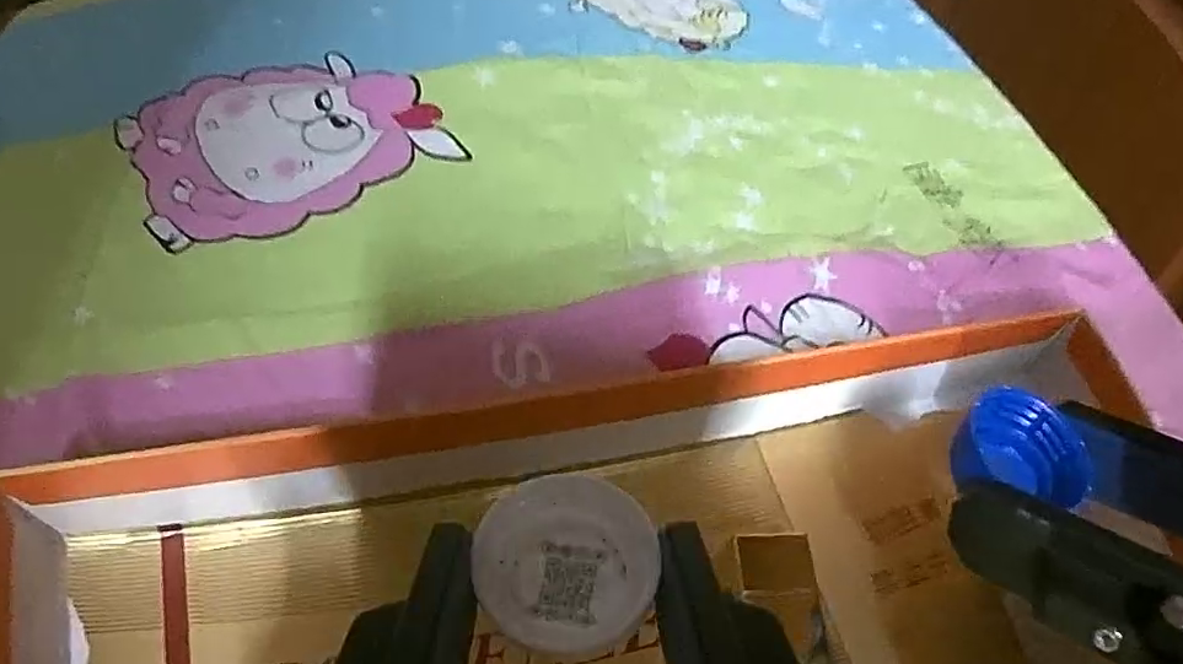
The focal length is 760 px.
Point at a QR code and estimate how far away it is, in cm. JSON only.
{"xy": [566, 587], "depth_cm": 11.4}
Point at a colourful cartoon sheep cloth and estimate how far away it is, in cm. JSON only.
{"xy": [315, 182], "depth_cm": 23.6}
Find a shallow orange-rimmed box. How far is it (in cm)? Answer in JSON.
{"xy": [901, 376], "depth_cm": 19.0}
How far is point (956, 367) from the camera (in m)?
0.20
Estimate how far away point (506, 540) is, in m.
0.12
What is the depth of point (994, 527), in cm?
11.5
